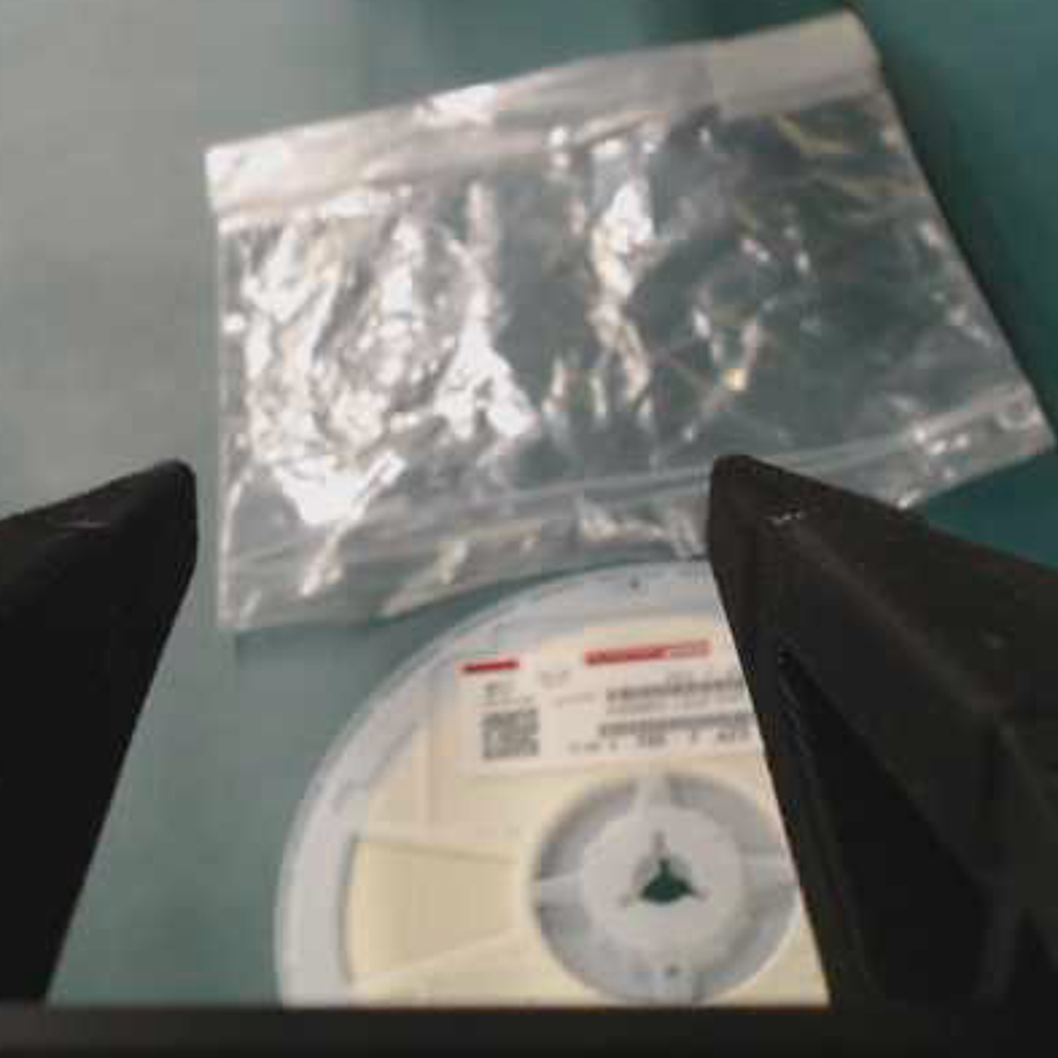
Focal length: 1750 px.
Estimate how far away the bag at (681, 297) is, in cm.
50.2
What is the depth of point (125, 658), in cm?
13.8
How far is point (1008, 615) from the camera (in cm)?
10.2
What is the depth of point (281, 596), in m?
0.46
